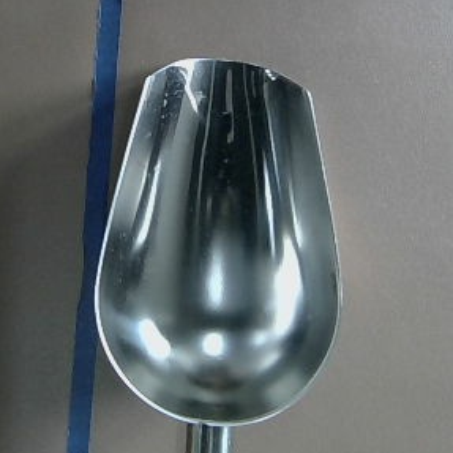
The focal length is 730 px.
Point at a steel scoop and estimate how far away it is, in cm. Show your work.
Pixel: (218, 273)
Edge pixels: (189, 437), (263, 68)
Size in the image = √((263 - 189)² + (437 - 68)²) = 376 px
Physical size ≈ 16.8 cm
Depth = focal length × physical size / size in the image = 730 × 16.8 / 376 = 32.6 cm
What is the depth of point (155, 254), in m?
0.300
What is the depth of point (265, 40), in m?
0.323
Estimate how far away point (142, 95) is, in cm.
30.6
